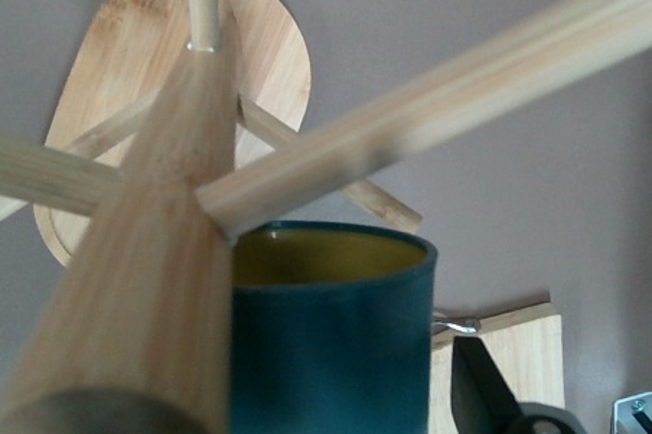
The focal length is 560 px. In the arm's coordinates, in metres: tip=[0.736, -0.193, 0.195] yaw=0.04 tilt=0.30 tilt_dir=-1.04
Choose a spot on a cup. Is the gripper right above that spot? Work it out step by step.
Cup: at (325, 368)
Spot straight below the gripper: (258, 155)
Offset right in the picture ≈ 0.006 m
Offset up in the picture ≈ 0.038 m (as if seen from straight overhead; perspective puts the point's pixel below the landing spot)
Picture right, in the arm's axes = (cos(yaw), sin(yaw)) = (cos(0.04), sin(0.04)) = (0.999, 0.040)
Picture up, in the arm's axes = (-sin(yaw), cos(yaw)) = (-0.040, 0.999)
Move = offset right × picture right + offset up × picture up = 0.006 × (0.999, 0.040) + 0.038 × (-0.040, 0.999) = (0.004, 0.038) m
Target = tip + move = (0.736, -0.193) + (0.004, 0.038) = (0.740, -0.155) m
Distance to move = √(0.004² + 0.038²) = 0.038 m
Lined up (within 0.02 m)? 0.038 ≥ 0.02, so no
